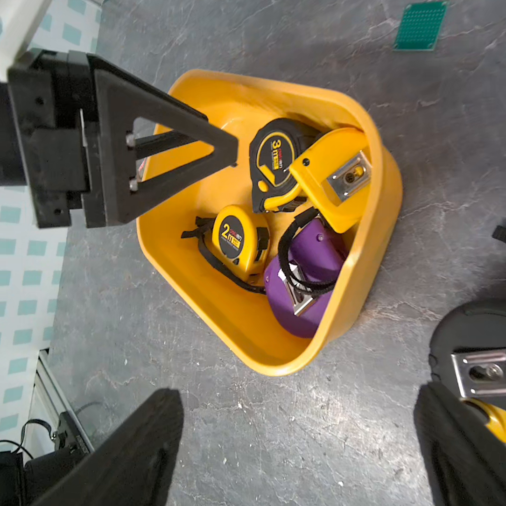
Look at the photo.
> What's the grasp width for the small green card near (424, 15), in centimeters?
2.9 centimeters.
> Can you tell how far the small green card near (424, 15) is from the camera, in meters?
0.215 meters.
